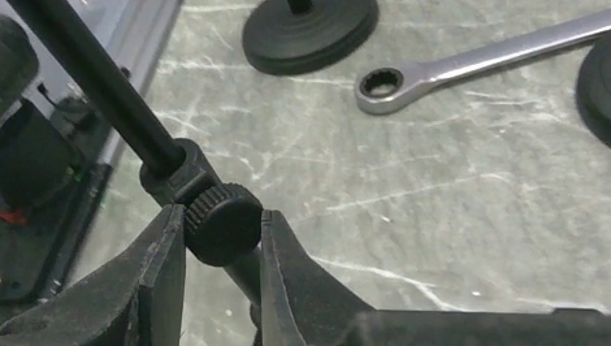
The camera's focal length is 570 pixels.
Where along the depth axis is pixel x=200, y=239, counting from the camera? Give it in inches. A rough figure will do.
5
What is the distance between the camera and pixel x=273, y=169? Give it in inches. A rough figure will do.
14
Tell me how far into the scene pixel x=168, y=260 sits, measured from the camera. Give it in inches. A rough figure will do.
4
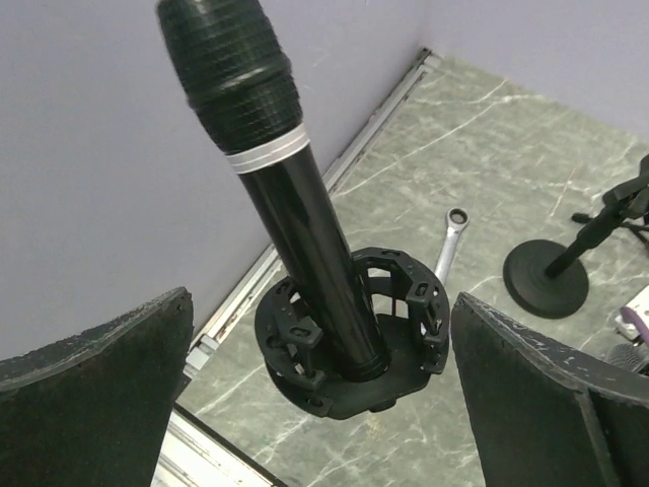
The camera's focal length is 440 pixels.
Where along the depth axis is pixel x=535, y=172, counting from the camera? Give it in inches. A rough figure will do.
26
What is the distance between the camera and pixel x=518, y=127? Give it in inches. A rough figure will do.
27
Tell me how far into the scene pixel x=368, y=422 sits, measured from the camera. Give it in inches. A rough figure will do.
19
